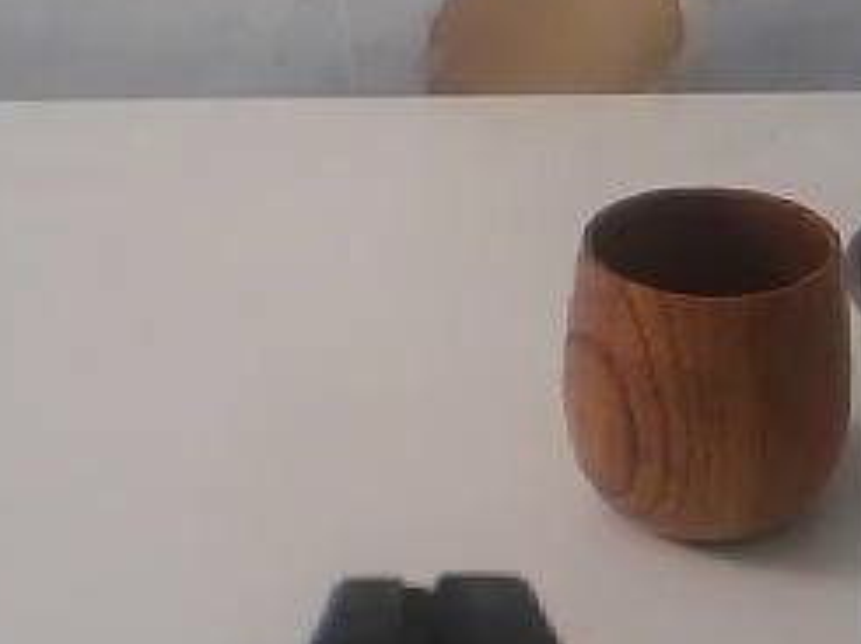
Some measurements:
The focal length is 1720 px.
> Ignore everything else; how wide is the brown cup? I need it in cm. Just the number.
6.8
> Range to the brown cup? I need it in cm. Just the number.
40.6
